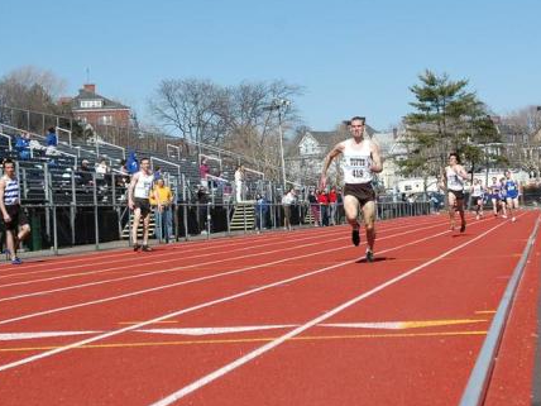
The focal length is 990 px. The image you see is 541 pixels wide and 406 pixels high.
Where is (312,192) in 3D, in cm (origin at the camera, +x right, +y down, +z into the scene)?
(199, -47, 4627)

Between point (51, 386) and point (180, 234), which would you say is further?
point (180, 234)

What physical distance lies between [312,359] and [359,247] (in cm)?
1218

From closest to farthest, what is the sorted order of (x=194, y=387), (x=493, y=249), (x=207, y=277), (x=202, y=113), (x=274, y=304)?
(x=194, y=387), (x=274, y=304), (x=207, y=277), (x=493, y=249), (x=202, y=113)

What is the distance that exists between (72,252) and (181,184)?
36.6 feet

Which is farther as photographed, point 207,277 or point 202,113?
point 202,113

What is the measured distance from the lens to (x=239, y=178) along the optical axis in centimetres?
3506

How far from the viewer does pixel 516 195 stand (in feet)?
161

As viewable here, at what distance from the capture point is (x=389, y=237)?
75.0 ft

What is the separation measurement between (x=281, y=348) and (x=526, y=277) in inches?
185

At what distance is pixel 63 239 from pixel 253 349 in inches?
745

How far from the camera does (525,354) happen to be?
567 centimetres

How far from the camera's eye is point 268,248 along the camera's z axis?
67.3 ft

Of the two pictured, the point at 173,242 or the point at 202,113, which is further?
the point at 202,113

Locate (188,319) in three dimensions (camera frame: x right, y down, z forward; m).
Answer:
(-0.67, 0.96, 8.30)

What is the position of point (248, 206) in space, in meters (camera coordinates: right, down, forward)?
(-0.80, 0.14, 36.39)

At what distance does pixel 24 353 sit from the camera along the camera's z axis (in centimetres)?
696

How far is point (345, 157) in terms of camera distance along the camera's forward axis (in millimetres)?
13650

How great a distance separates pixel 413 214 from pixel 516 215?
2684cm

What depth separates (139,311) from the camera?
9.15 m

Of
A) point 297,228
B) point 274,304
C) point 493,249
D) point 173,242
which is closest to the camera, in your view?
point 274,304

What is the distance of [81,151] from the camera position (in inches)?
1479

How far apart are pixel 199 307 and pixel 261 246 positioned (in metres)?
13.0
